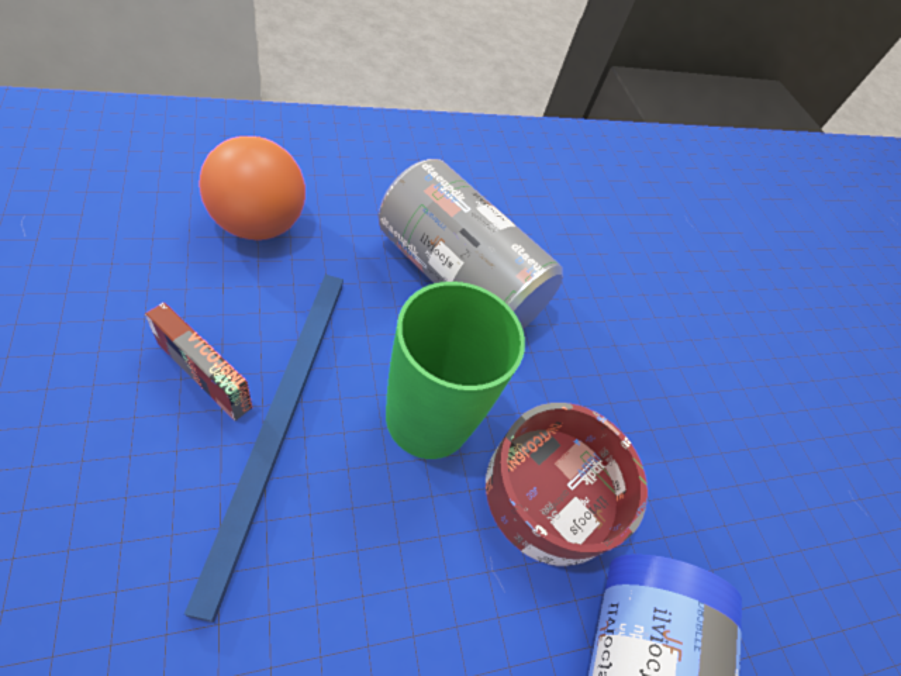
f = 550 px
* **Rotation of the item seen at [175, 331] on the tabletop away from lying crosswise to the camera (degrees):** 40
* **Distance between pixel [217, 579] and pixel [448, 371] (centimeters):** 16.3
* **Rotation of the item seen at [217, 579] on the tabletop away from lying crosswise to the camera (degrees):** 80
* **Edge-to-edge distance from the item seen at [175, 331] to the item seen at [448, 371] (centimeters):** 7.4
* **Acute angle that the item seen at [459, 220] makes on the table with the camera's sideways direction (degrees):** 47
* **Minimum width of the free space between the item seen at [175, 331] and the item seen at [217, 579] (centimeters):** 1.1
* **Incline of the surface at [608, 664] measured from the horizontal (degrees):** 72
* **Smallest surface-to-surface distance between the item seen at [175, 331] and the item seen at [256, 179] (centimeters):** 7.0
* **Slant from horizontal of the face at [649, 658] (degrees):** 37
